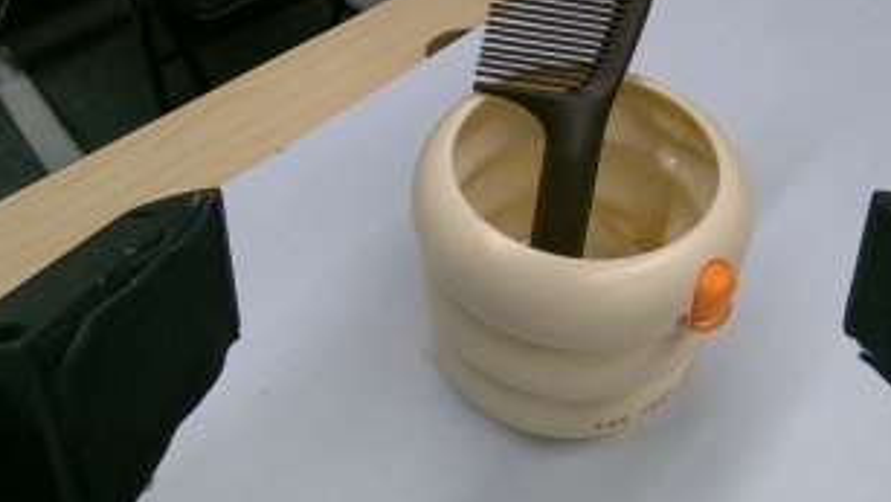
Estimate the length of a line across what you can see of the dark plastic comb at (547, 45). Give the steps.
Actual size ≈ 4.6 cm
Edges: (485, 35), (630, 60)
Size in pixels = √((630 - 485)² + (60 - 35)²) = 147 px
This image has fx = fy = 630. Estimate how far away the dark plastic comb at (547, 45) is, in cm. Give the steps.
Depth = focal length × actual size / size in pixels = 630 × 4.6 / 147 = 19.7 cm
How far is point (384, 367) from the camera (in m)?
0.250
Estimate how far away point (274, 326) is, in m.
0.262
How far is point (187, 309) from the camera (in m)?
0.080
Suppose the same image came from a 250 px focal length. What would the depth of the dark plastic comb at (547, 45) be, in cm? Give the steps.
Depth = focal length × actual size / size in pixels = 250 × 4.6 / 147 = 7.8 cm
